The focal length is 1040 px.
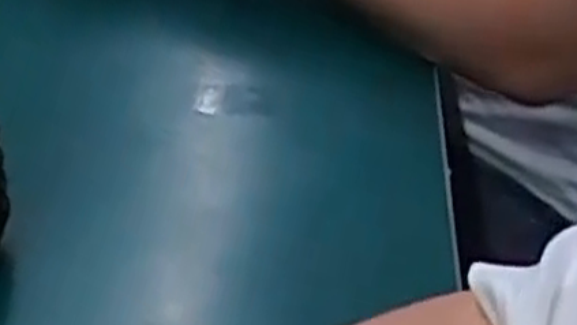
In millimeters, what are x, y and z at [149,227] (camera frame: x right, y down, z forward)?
(-149, 69, 1110)

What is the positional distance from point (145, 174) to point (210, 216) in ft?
0.289

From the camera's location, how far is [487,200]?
0.821 metres

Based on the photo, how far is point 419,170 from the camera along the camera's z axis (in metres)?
0.882

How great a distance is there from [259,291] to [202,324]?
0.105 m

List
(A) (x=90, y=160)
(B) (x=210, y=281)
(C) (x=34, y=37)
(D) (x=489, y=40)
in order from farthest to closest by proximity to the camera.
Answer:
1. (B) (x=210, y=281)
2. (A) (x=90, y=160)
3. (C) (x=34, y=37)
4. (D) (x=489, y=40)

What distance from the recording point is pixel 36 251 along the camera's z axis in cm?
117.5

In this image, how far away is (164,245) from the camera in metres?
1.134

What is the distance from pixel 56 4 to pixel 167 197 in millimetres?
255

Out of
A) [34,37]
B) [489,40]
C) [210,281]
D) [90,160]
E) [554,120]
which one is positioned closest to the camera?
[489,40]

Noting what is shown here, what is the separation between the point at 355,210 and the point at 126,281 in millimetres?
356

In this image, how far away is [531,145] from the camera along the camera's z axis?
2.612 feet

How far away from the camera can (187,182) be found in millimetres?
1038

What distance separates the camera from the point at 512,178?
0.828 meters

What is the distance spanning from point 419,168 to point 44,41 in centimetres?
35.3

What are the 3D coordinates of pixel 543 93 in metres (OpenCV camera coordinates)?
(0.164, -0.044, 0.682)

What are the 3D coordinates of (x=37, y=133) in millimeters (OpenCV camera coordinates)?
(-254, -30, 1044)

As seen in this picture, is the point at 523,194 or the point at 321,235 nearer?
the point at 523,194

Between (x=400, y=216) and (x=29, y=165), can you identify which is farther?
(x=29, y=165)

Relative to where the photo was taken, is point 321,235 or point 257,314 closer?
point 321,235

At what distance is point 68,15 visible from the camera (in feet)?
2.937

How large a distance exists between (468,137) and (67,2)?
357 mm

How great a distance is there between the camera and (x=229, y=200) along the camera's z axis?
104.4 cm
